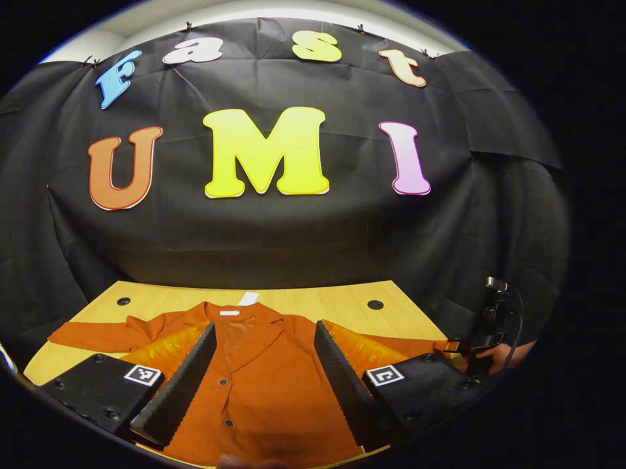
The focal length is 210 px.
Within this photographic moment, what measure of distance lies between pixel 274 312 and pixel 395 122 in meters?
0.763

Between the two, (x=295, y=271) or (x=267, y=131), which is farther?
(x=295, y=271)

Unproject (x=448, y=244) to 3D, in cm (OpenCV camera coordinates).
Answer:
(57.0, 4.2, 73.2)

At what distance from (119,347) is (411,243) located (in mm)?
943

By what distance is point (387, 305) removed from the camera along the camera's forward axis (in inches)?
23.31

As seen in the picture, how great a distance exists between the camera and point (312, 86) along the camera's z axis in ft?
1.583

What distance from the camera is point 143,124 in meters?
0.393

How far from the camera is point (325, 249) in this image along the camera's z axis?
0.631m

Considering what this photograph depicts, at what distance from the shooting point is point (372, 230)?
641 millimetres

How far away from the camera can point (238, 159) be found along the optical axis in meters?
0.493

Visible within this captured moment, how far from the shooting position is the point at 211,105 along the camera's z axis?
0.435 metres

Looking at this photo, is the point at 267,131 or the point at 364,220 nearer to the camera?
the point at 267,131

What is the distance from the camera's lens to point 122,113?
348 millimetres

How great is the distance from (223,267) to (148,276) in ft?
1.016

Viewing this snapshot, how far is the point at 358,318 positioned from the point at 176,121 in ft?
2.716

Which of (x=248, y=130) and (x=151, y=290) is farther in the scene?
(x=151, y=290)

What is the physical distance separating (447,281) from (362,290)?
0.463 metres

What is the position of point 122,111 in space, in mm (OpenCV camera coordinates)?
(-592, -489, 345)

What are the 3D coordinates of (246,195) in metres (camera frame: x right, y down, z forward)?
(-0.172, -0.120, 0.522)

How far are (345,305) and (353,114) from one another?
25.79 inches

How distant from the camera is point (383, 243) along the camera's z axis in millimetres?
673
